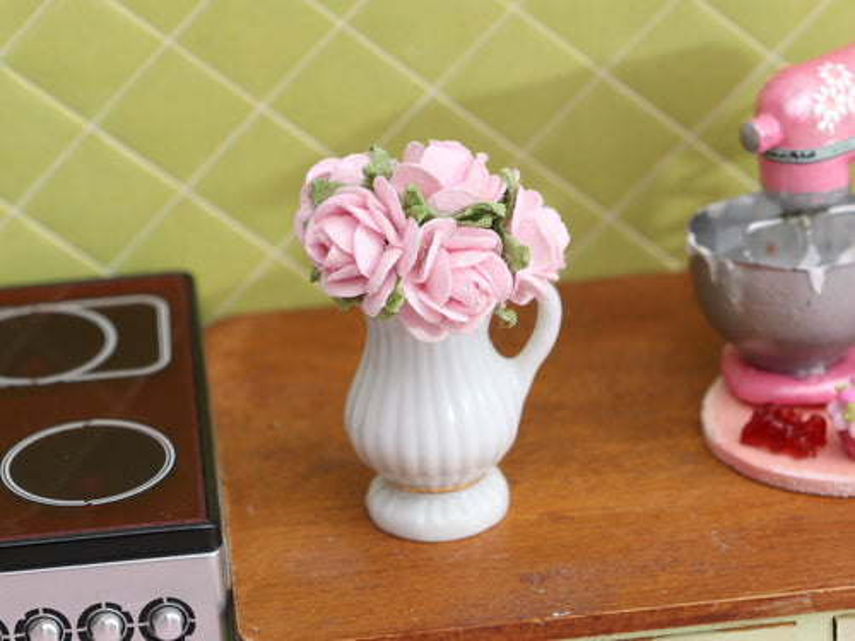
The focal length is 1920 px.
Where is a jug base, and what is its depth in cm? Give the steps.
Location: (438, 510)
Opposite edges: (368, 513), (508, 505)
Size in the image = √((508 − 368)² + (513 − 505)²) = 140 px
Real size ≈ 1.3 cm
Depth = focal length × real size ÷ size in the image = 1920 × 1.3 ÷ 140 = 17.8 cm
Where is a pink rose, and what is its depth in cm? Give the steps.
Location: (361, 243)
Opposite edges: (361, 187), (368, 315)
Size in the image = √((368 − 361)² + (315 − 187)²) = 128 px
Real size ≈ 1.1 cm
Depth = focal length × real size ÷ size in the image = 1920 × 1.1 ÷ 128 = 16.5 cm
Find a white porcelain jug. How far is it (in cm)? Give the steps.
Location: (442, 424)
Opposite edges: (397, 535), (549, 288)
Size in the image = √((549 − 397)² + (535 − 288)²) = 290 px
Real size ≈ 2.7 cm
Depth = focal length × real size ÷ size in the image = 1920 × 2.7 ÷ 290 = 17.9 cm
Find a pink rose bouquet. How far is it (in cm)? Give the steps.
Location: (428, 236)
Opposite edges: (298, 216), (561, 260)
Size in the image = √((561 − 298)² + (260 − 216)²) = 267 px
Real size ≈ 2.3 cm
Depth = focal length × real size ÷ size in the image = 1920 × 2.3 ÷ 267 = 16.5 cm
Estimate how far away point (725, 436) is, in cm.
19.3
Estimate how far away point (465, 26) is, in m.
0.21
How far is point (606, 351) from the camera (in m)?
0.21
